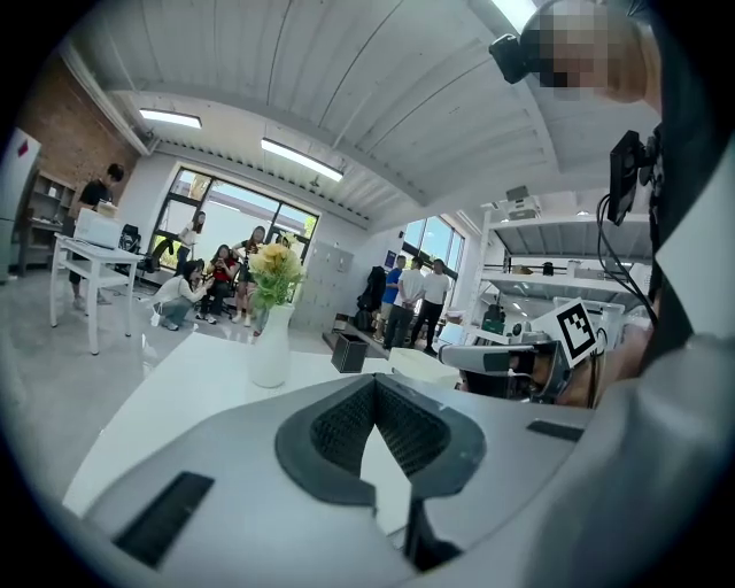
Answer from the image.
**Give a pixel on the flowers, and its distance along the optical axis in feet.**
(273, 263), 1.2 feet

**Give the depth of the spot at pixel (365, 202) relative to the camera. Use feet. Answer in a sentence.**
The distance between the lens and the spot at pixel (365, 202) is 11.3 feet.

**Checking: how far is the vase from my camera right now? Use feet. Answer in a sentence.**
In camera coordinates, the vase has a depth of 1.2 feet.

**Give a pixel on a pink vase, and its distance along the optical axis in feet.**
I can't see the pink vase here.

